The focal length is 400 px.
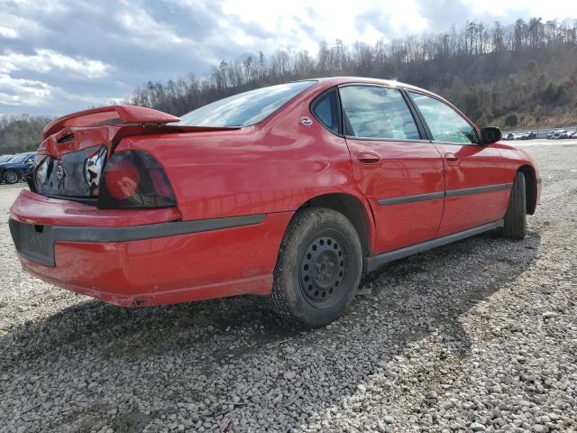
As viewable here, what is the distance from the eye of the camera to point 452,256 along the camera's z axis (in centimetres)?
379

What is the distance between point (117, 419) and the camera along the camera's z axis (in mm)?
1689

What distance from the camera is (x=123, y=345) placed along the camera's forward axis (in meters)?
2.27

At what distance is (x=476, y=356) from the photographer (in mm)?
2068

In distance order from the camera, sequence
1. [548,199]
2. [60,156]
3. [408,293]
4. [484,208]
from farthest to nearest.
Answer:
[548,199] → [484,208] → [408,293] → [60,156]

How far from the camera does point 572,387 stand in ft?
5.90

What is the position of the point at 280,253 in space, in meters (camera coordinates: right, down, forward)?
(-0.04, 0.21, 2.22)

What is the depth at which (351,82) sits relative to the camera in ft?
9.23

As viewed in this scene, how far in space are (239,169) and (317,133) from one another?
0.63 m

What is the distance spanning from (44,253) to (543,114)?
263 ft

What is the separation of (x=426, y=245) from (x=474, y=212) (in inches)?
30.8

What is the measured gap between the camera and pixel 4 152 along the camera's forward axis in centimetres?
6444

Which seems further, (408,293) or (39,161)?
(408,293)

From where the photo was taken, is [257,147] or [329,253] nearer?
[257,147]

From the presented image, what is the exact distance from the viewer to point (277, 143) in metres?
2.16

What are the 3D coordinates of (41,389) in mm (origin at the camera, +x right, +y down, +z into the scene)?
(-1176, 823, 1919)

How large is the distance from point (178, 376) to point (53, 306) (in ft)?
4.91

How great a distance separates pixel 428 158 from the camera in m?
3.02

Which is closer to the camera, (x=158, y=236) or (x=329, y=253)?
(x=158, y=236)

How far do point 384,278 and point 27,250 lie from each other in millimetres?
2473

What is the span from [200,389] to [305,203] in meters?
1.14

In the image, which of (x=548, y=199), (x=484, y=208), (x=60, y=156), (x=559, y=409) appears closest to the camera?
(x=559, y=409)

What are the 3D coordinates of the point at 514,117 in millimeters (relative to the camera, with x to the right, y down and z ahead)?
(37011, -16178, 65938)
